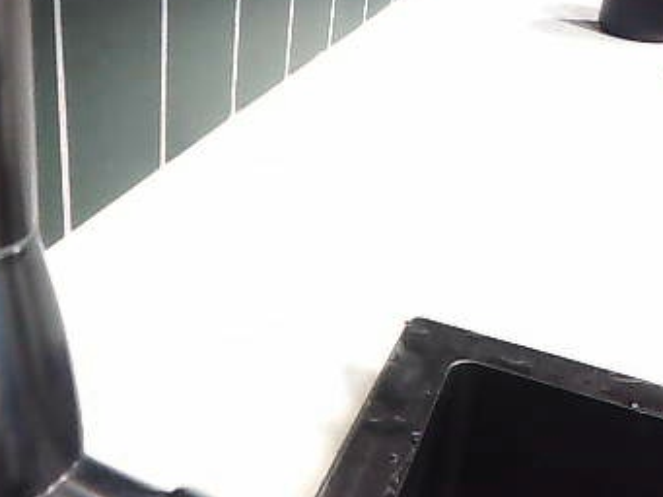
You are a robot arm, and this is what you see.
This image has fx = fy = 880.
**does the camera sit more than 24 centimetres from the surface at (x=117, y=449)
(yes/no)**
Yes.

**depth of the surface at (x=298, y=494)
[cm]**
31.3 centimetres.

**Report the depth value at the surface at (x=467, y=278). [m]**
0.459 metres.

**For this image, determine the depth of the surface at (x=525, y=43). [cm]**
85.7 centimetres.

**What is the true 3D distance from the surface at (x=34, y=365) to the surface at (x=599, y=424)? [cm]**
27.1 centimetres.

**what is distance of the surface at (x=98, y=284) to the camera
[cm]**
34.7 centimetres.

